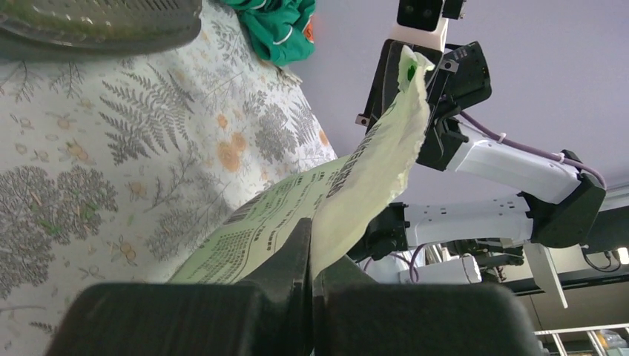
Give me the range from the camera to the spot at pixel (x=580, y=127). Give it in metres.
0.702 m
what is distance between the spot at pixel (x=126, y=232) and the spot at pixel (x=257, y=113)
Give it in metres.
0.319 m
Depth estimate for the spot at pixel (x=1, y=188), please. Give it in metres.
0.222 m
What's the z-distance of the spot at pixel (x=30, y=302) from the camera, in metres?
0.215 m
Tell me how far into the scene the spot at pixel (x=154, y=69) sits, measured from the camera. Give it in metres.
0.381 m
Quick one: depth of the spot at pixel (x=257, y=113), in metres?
0.551 m
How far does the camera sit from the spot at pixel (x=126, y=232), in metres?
0.287 m
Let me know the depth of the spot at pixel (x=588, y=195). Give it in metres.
0.430 m
